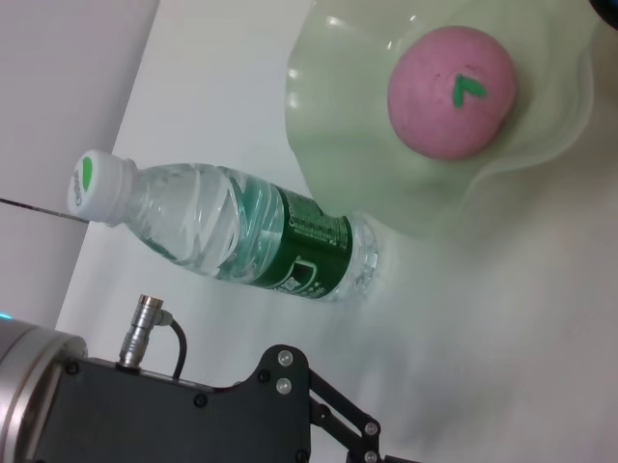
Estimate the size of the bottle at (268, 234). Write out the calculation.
Physical span ≈ 18.1 cm
Endpoints: (69, 185), (377, 262)
Apparent span = √((377 − 69)² + (262 − 185)²) = 317 px
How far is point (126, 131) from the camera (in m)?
0.717
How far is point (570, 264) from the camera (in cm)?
27.6
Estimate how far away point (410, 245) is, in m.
0.349
